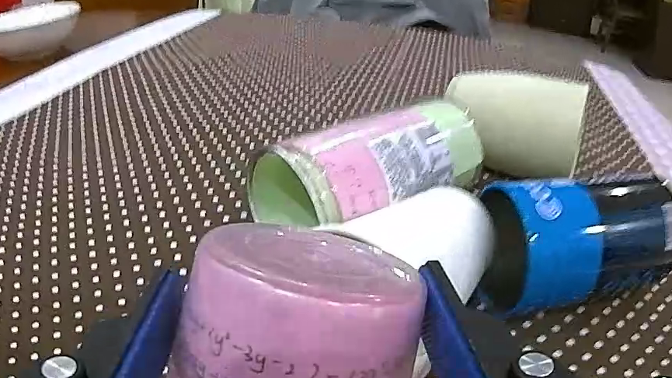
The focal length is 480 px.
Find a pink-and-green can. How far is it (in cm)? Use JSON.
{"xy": [365, 169], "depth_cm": 23.6}
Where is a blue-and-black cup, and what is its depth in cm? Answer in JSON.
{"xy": [573, 246], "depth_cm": 18.7}
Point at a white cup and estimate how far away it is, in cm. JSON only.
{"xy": [434, 232], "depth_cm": 18.6}
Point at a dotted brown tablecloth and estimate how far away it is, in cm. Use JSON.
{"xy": [24, 232], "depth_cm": 27.1}
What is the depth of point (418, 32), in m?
0.713
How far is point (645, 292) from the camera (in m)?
0.222
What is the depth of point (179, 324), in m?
0.106
